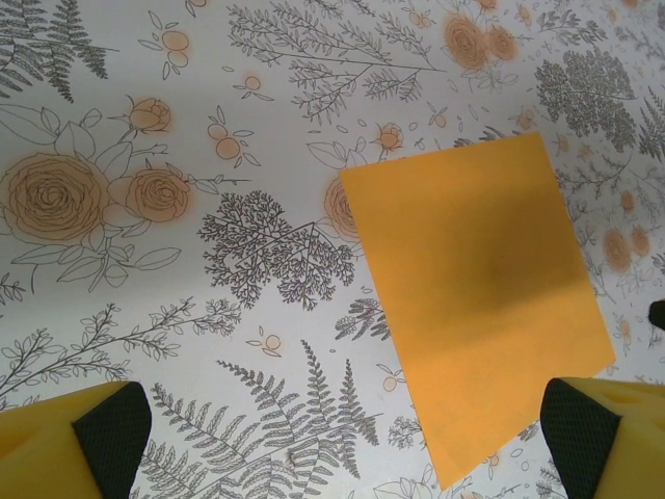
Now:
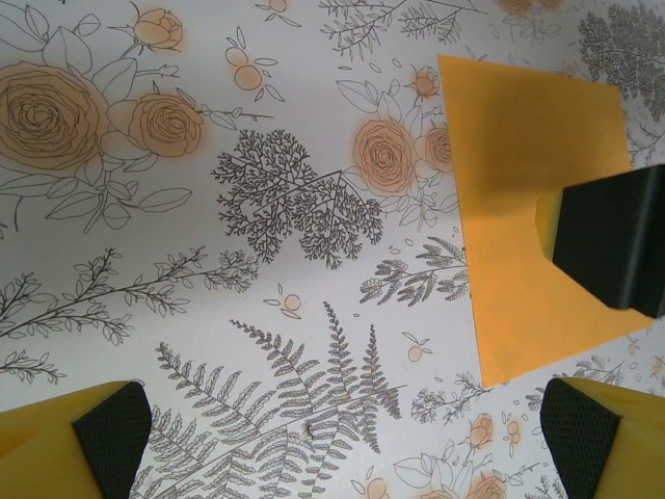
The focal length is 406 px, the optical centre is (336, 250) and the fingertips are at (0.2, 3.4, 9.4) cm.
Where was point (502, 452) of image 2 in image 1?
[481, 475]
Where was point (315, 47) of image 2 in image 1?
[287, 116]
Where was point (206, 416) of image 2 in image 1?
[196, 448]
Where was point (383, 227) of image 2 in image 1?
[355, 269]
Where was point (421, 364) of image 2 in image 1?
[396, 393]
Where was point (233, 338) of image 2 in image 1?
[219, 376]
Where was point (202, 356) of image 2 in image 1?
[192, 393]
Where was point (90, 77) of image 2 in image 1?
[94, 160]
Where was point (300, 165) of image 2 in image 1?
[276, 220]
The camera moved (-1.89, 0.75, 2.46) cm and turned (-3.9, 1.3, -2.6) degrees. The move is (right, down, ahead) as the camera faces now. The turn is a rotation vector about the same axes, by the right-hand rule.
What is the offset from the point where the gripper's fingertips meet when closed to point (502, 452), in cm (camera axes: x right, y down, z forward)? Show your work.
Same point in image 1: (481, 475)
Lens distortion: small
Corrected for the turn = (481, 475) rotated by (3.9, -1.3, 2.6) degrees = (457, 444)
Parallax in x = 457 - 502 = -45 px
Pixels from centre = 457 - 336 = 121 px
Depth = (focal length * move right - pixels from centre * move ahead) / parallax = (406 * (-1.89) - 121 * 2.46) / (-45) = (-767.34 - 297.66) / (-45) = -1065 / (-45) = 23.7 cm
Right of the camera: about 9.8 cm
Down from the camera: about 12.0 cm
From the fingertips = (right, down, depth) - fingertips = (9.8, 12.0, 23.7) - (0.2, 3.4, 9.4) = (9.6, 8.6, 14.3) cm
Between the fingers? no
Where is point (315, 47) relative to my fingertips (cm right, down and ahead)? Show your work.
Same point in image 1: (287, 116)
Lens distortion: small
Corrected for the turn = (287, 116) rotated by (3.9, -1.3, 2.6) degrees = (283, 82)
Parallax in y = 82 - 47 = 35 px
Pixels from centre = 82 - 250 = -168 px
Depth = (focal length * move down - pixels from centre * move ahead) / parallax = (406 * 0.75 - (-168) * 2.46) / 35 = (304.5 - (-413.28)) / 35 = 717.78 / 35 = 20.5 cm
Right of the camera = (x - centre x) * depth / focal length = (315 - 336) * 20.5 / 406 = -1.1 cm
Down from the camera = (y - centre y) * depth / focal length = (47 - 250) * 20.5 / 406 = -10.2 cm
From the fingertips = (right, down, depth) - fingertips = (-1.1, -10.2, 20.5) - (0.2, 3.4, 9.4) = (-1.3, -13.6, 11.1) cm
Between the fingers? no
